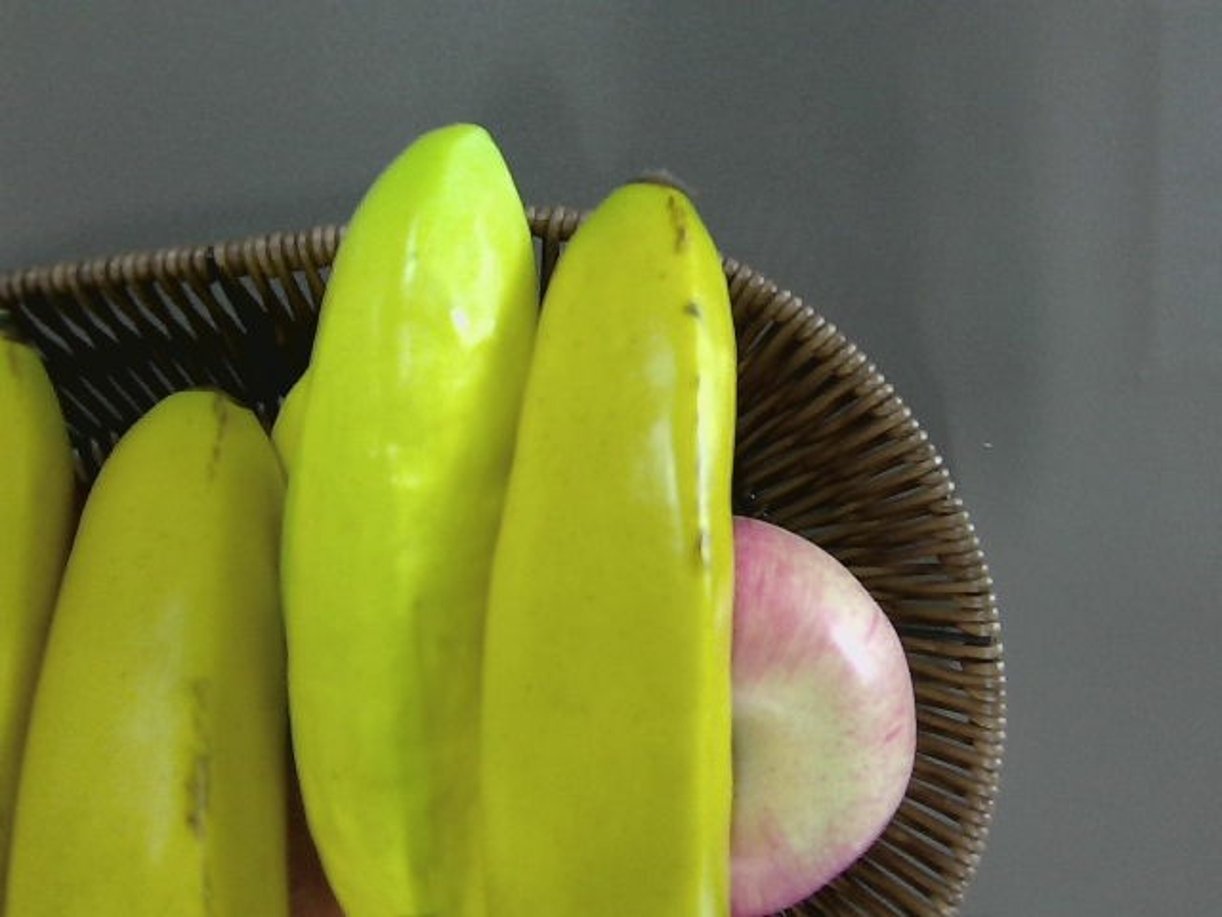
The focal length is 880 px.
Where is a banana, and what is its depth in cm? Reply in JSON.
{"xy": [608, 631], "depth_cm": 13.2}
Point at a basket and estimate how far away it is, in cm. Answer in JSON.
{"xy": [837, 463], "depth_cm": 21.5}
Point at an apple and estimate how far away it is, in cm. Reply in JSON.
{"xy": [825, 707], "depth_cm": 16.6}
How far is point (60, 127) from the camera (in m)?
0.237
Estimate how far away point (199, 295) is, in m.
0.202
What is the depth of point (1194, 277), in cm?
23.9
